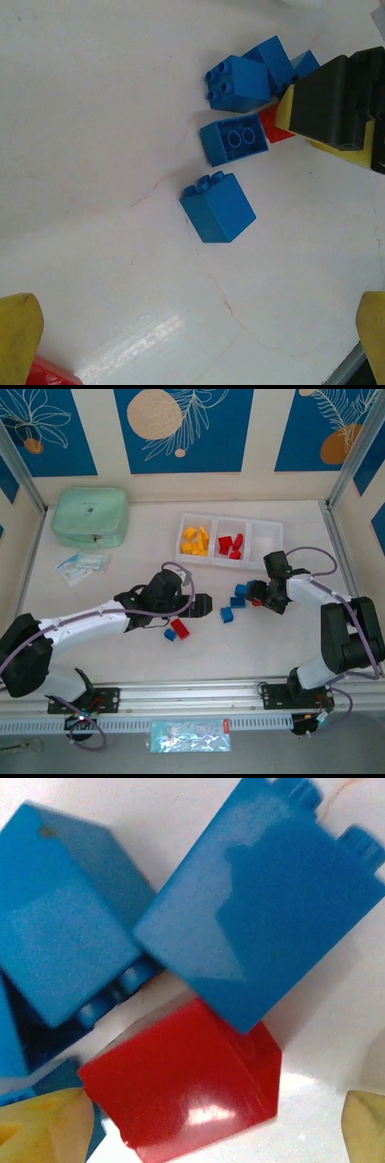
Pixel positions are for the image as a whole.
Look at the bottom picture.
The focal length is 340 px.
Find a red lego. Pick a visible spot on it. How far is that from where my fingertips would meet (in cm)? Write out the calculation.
Where the fingertips would meet: pixel (218, 1106), depth ≈ 9.4 cm
Red lego: pixel (189, 1080), depth ≈ 7.5 cm
Ahead = object depth - fingertip depth = 7.5 - 9.4 = -1.9 cm
Right of the fingertips ≈ -0.7 cm
Down from the fingertips ≈ -1.3 cm
Total distance = √(ahead² + right² + down²) = √((-1.9)² + (-0.7)² + (-1.3)²) = 2.4 cm
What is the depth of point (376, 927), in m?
0.087
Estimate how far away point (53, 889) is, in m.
0.070
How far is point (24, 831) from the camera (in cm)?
6.8
